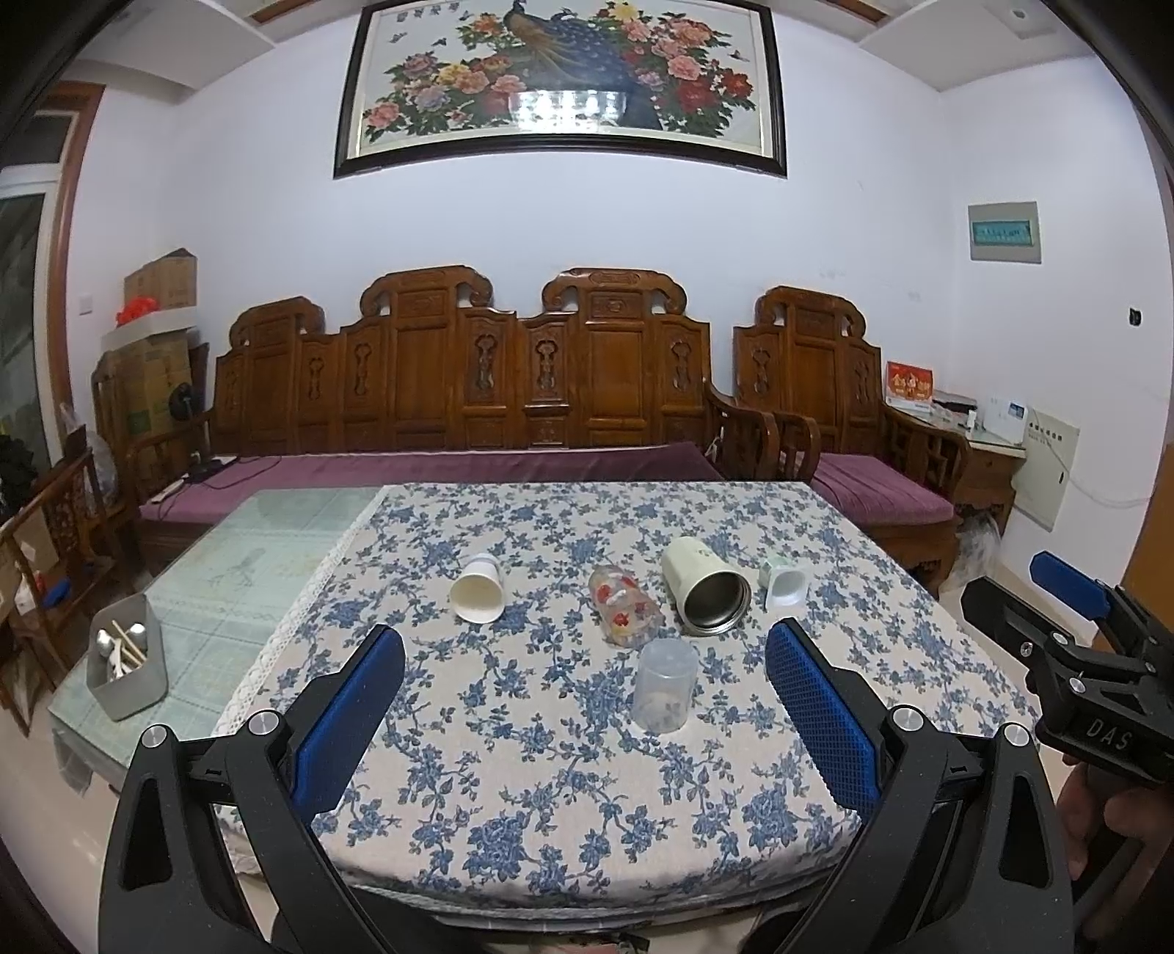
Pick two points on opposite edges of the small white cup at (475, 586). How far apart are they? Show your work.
Physical size ≈ 6.6 cm
Endpoints: (460, 576), (504, 605)
Size in pixels = sqrt((504 - 460)^2 + (605 - 576)^2) = 53 px
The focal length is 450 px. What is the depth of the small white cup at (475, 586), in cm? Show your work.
Depth = focal length * physical size / size in pixels = 450 * 6.6 / 53 = 56.0 cm
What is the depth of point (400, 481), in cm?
129.3
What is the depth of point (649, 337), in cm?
156.3
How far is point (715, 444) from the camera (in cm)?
148.4
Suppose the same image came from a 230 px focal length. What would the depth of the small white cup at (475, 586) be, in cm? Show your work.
Depth = focal length * physical size / size in pixels = 230 * 6.6 / 53 = 28.6 cm
